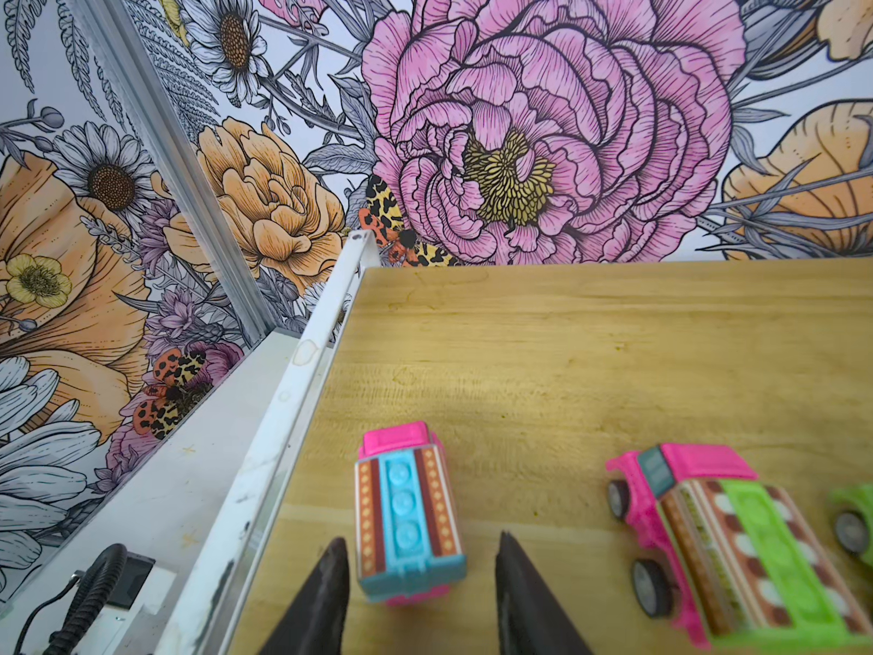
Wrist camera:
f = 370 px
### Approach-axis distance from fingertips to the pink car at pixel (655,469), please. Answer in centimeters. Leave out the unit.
1.4

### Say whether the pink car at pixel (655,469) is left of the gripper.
Nope.

